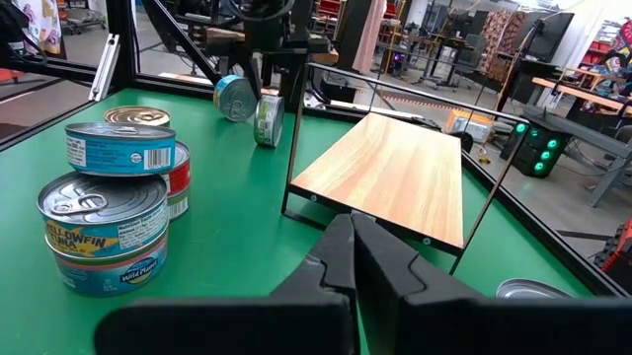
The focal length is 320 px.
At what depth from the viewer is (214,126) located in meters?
0.60

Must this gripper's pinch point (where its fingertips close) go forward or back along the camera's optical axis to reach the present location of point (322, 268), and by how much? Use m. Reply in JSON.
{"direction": "back", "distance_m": 0.041}

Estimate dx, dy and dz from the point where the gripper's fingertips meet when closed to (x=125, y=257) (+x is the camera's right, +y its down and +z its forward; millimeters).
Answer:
(-153, 43, 130)

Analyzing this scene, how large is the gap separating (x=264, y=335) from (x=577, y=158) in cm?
460.3

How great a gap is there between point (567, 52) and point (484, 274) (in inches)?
171.68

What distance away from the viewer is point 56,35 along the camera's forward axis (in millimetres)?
3392

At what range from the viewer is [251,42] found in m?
0.45

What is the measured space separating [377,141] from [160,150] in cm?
37.4

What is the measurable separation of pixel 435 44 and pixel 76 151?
485.0 cm

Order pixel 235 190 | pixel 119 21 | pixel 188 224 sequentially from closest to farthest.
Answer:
1. pixel 188 224
2. pixel 235 190
3. pixel 119 21

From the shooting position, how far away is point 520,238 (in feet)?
1.45

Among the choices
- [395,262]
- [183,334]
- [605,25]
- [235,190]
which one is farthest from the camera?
[605,25]

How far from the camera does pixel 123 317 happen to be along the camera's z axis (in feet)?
0.12

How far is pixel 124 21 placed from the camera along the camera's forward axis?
0.65 meters

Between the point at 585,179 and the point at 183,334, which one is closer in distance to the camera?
the point at 183,334

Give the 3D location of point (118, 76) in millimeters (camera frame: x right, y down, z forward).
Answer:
(-429, -220, 694)

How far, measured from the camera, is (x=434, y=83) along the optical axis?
180.37 inches

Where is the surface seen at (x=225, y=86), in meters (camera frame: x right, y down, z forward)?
(-0.166, -0.168, 0.594)

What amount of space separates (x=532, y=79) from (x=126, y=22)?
3.92 meters

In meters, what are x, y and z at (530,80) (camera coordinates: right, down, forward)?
(2.409, -1.075, 3.534)

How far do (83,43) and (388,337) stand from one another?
518.5 centimetres

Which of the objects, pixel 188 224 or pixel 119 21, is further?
pixel 119 21

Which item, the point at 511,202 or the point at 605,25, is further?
the point at 605,25

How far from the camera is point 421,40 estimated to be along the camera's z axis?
14.410 ft

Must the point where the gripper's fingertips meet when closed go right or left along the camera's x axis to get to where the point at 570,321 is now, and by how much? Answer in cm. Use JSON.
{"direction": "right", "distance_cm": 1.8}

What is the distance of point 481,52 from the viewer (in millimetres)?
3787

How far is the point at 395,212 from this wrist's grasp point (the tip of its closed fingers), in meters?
0.26
